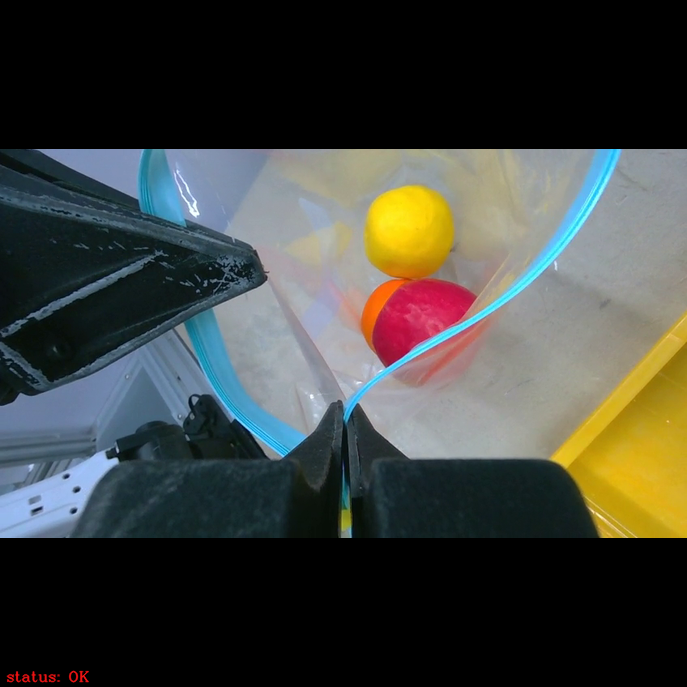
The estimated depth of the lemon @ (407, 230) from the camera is 29.4 centimetres.
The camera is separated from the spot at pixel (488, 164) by 36.2 centimetres.
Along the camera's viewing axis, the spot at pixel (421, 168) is 39.9 centimetres out.
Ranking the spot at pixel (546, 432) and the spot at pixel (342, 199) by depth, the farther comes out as the spot at pixel (342, 199).
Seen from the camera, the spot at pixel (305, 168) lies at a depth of 48.4 centimetres.
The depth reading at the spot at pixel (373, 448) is 9.2 centimetres.
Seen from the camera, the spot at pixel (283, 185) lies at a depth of 50.0 centimetres.
